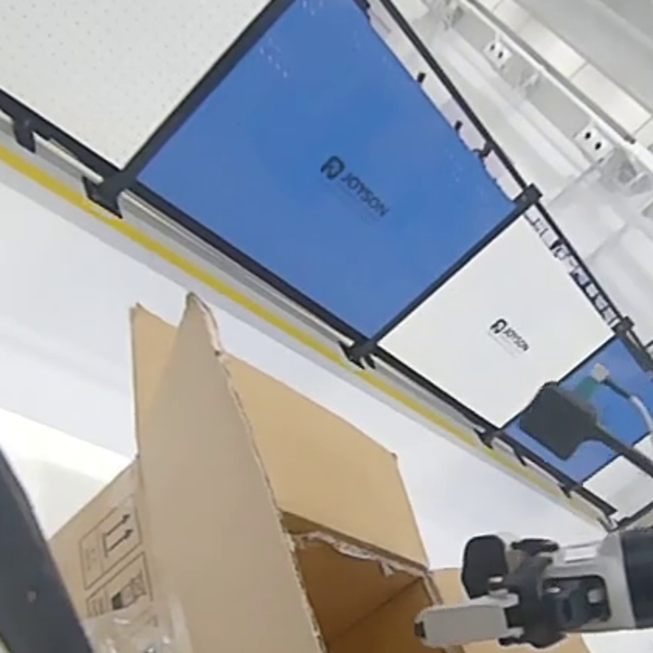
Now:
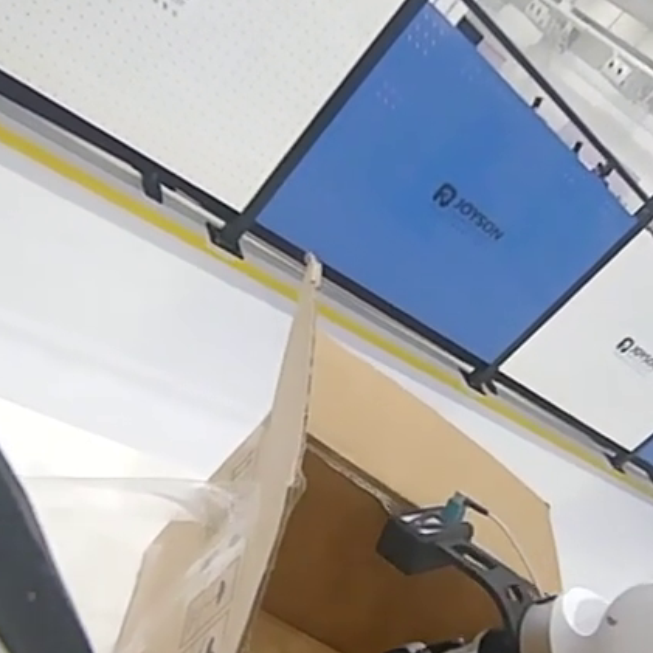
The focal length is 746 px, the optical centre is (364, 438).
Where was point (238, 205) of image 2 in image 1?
[118, 161]
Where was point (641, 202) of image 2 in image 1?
[519, 188]
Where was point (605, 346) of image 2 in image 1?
[480, 326]
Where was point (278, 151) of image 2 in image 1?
[163, 107]
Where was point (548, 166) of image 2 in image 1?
[432, 144]
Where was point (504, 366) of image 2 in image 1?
[383, 341]
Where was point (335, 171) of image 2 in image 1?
[223, 135]
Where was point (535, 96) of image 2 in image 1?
[420, 71]
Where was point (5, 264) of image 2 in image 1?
out of view
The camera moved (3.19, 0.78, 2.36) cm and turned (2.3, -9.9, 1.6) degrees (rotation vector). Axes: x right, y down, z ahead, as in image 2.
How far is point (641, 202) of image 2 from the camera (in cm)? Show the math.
Same point in image 1: (519, 188)
Lens distortion: small
Without the rotation = (519, 188) rotated by (-2.3, 9.9, -1.6) degrees = (650, 203)
Parallax in x = 650 - 641 = 9 px, too small to triangulate
Estimated depth ≈ 309.5 cm
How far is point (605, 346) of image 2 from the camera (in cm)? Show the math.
Same point in image 1: (480, 326)
Lens distortion: small
Without the rotation = (480, 326) rotated by (-2.3, 9.9, -1.6) degrees = (613, 347)
Parallax in x = 613 - 605 = 8 px, too small to triangulate
Estimated depth ≈ 368.2 cm
